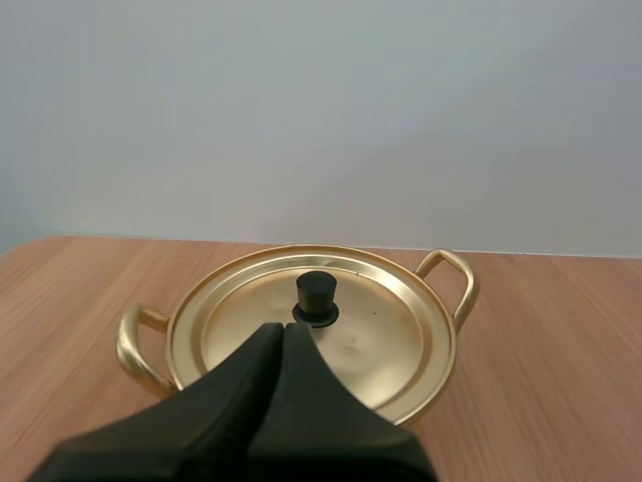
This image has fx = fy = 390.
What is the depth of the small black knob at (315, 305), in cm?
22.3
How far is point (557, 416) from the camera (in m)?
0.26
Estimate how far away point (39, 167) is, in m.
0.41
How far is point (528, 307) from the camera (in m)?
0.36
